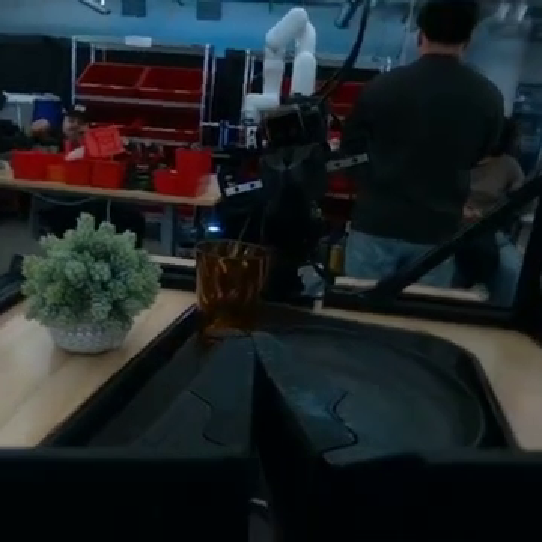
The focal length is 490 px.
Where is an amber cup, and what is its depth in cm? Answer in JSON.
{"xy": [232, 262], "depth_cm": 57.6}
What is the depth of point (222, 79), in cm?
363.2
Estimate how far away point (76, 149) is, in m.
2.213
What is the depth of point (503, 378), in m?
0.559
